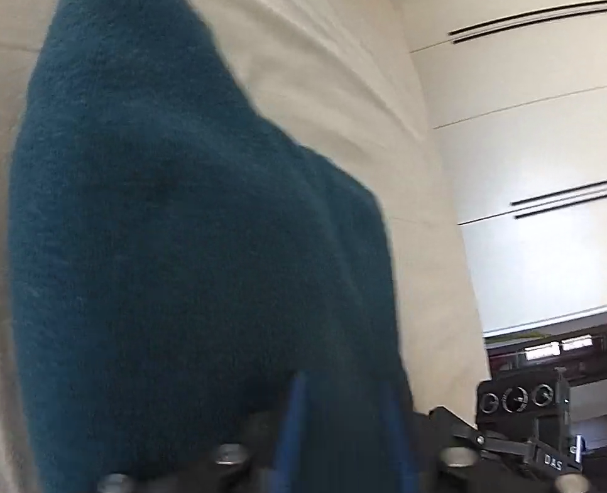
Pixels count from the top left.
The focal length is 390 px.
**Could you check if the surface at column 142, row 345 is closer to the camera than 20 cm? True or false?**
True

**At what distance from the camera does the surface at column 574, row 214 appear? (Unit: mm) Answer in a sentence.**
Seen from the camera, the surface at column 574, row 214 lies at a depth of 1397 mm.

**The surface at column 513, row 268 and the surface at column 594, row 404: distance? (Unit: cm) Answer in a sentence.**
Taking depth into account, the surface at column 513, row 268 and the surface at column 594, row 404 are 277.2 cm apart.

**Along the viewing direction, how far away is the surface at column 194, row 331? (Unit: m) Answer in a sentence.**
The estimated depth of the surface at column 194, row 331 from the camera is 0.117 m.

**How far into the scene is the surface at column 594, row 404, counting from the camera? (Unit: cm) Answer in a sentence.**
From the viewpoint of this photo, the surface at column 594, row 404 is 282.0 cm away.

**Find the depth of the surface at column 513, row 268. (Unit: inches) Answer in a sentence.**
The z-distance from the camera to the surface at column 513, row 268 is 60.8 in.

